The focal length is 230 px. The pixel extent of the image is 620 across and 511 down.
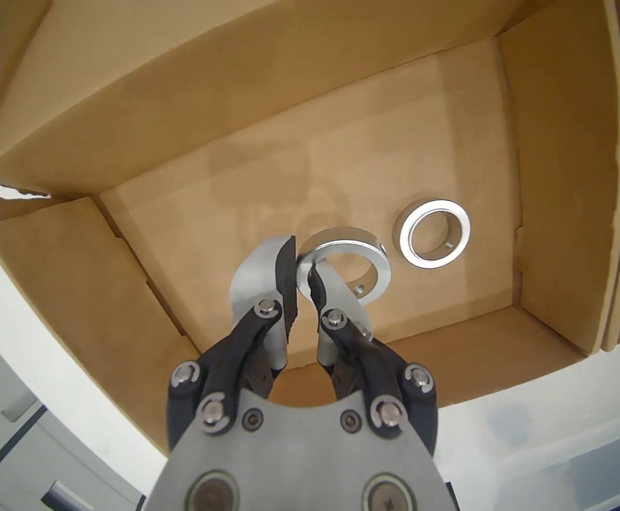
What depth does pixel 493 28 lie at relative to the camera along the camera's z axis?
117mm

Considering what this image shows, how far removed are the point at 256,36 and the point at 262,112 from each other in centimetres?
5.0

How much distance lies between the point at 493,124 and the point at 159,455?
48.7cm

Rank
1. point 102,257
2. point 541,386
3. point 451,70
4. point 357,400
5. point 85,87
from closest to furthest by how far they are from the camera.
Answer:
point 357,400
point 85,87
point 451,70
point 102,257
point 541,386

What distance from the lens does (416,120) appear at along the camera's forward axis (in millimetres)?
145

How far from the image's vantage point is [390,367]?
0.07 meters

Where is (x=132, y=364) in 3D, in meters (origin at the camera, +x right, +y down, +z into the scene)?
(-0.121, 0.075, 0.159)

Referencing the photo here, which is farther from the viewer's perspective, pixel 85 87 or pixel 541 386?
pixel 541 386

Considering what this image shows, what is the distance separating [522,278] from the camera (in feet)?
0.58

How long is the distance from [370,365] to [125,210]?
194mm

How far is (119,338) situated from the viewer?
0.16m

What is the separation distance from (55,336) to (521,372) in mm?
302

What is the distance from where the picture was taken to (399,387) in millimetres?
72

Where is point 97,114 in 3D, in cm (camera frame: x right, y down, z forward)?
(-9.5, -6.7, 10.0)

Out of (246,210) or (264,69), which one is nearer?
(264,69)

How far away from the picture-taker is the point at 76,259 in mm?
142

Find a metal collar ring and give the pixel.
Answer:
(339,236)

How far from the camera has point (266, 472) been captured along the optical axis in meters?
0.05
